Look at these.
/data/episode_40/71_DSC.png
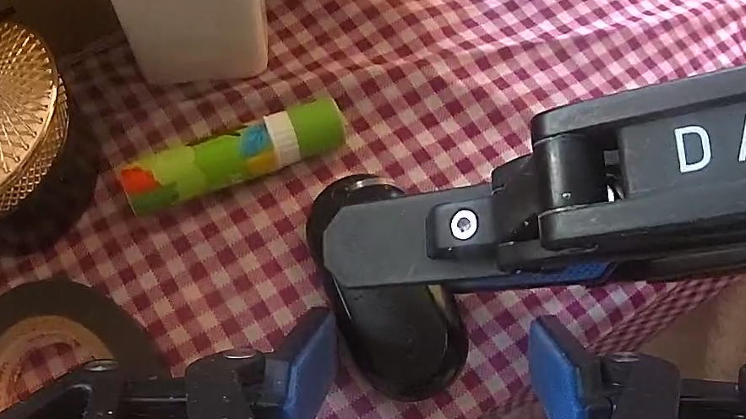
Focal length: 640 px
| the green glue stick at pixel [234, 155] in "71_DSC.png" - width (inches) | 0.5 |
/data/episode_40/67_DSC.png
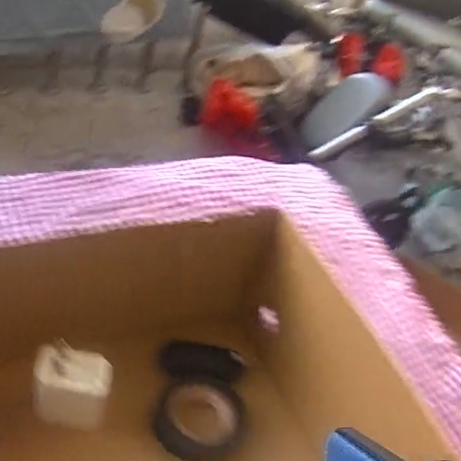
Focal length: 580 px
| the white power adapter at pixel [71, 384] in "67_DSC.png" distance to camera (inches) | 13.3 |
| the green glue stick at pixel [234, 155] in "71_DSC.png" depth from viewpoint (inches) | 6.4 |
